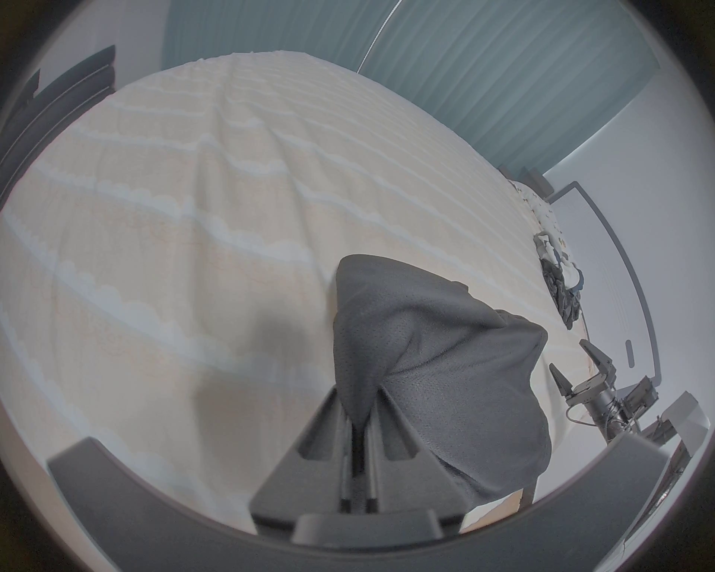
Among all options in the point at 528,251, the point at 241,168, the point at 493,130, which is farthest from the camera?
the point at 493,130

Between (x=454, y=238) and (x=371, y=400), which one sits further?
(x=454, y=238)

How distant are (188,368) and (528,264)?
662 mm

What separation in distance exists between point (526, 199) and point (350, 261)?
57.72 inches

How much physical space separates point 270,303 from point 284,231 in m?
0.056

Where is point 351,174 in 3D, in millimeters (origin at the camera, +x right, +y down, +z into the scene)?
(-6, -128, 202)

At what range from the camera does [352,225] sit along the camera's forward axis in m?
0.167

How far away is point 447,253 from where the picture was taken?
0.224 m

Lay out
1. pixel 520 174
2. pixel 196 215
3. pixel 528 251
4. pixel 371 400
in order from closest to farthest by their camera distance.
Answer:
1. pixel 371 400
2. pixel 196 215
3. pixel 528 251
4. pixel 520 174

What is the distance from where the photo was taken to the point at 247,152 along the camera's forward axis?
0.145 metres

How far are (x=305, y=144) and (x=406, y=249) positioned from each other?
0.168 metres

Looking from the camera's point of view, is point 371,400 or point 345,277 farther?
point 345,277

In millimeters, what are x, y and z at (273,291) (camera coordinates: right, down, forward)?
(-51, 3, 112)

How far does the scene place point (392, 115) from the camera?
0.418 metres

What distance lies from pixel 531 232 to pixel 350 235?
3.094 feet

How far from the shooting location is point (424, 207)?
0.800 feet

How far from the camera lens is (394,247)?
0.597ft

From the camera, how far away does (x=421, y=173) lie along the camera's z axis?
0.294m

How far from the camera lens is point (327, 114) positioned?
0.835 ft

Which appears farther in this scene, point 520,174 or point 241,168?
point 520,174

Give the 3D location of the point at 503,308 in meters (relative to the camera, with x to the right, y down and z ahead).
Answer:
(0.219, 0.033, 0.245)

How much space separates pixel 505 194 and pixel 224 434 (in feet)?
3.572

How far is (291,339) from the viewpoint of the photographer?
4.20 inches
